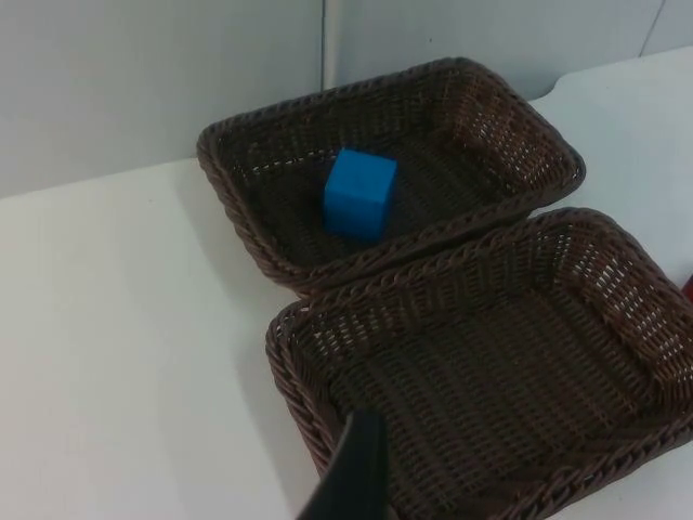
<question>how far away is the spot at <303, 28> from the camera in this shot
(in inches)</question>
<answer>23.0 in</answer>
<question>How far do you reckon the spot at <452, 63> is from the spot at <631, 173>, in inches?</question>
<answer>8.3 in</answer>
<question>Estimate how far from the lens the spot at <452, 63> is. (in inches)</question>
<answer>25.1 in</answer>
<question>whats closer to the camera the spot at <16, 459> or the spot at <631, 173></question>
<answer>the spot at <16, 459></answer>
<question>Is the spot at <520, 268> more than 40 in from where the picture was taken?</question>
<answer>no</answer>
<question>Depth estimate for the spot at <642, 418>, please. (in inches)</question>
<answer>18.5 in</answer>
<question>Say whether the spot at <285, 237> is located less than 42 in from the camera that shot this.</question>
<answer>yes</answer>
